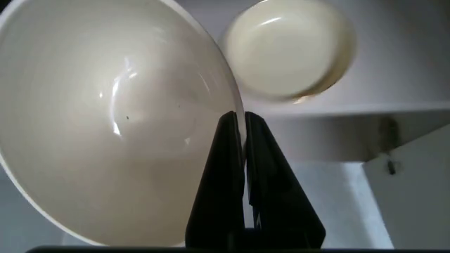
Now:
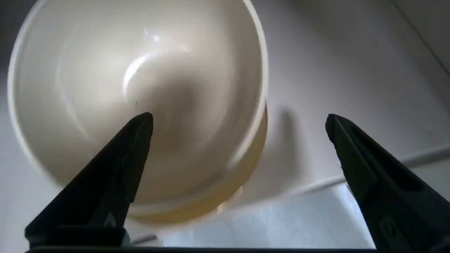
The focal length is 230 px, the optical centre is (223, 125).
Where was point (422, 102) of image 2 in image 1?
[447, 72]
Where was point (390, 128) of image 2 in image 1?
[420, 83]
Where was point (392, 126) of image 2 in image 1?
[422, 82]
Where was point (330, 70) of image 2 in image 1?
[389, 41]
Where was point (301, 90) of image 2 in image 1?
[366, 49]
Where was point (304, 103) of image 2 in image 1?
[365, 58]
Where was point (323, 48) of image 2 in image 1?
[388, 26]
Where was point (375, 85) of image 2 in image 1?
[418, 56]
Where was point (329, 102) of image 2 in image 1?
[383, 61]
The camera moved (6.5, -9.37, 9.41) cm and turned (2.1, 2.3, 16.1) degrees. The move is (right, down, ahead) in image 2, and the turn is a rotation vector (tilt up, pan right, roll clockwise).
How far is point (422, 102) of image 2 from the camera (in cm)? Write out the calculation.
Match in image 1: (447, 72)
Lens distortion: small
Without the rotation = (447, 72) rotated by (-2.1, -2.3, -16.1) degrees = (406, 27)
Disparity in y = 27 − 102 = -75 px
Pixels from centre = 27 − 125 = -98 px
Depth = (focal length × move down − pixels from centre × move ahead) / disparity = (230 × (-9.37) − (-98) × 9.41) / (-75) = (-2155.1 − (-922.18)) / (-75) = -1232.92 / (-75) = 16.4 cm
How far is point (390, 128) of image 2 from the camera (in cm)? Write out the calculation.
Match in image 1: (420, 83)
Lens distortion: small
Without the rotation = (420, 83) rotated by (-2.1, -2.3, -16.1) degrees = (386, 43)
Disparity in y = 43 − 128 = -85 px
Pixels from centre = 43 − 125 = -82 px
Depth = (focal length × move down − pixels from centre × move ahead) / disparity = (230 × (-9.37) − (-82) × 9.41) / (-85) = (-2155.1 − (-771.62)) / (-85) = -1383.48 / (-85) = 16.3 cm
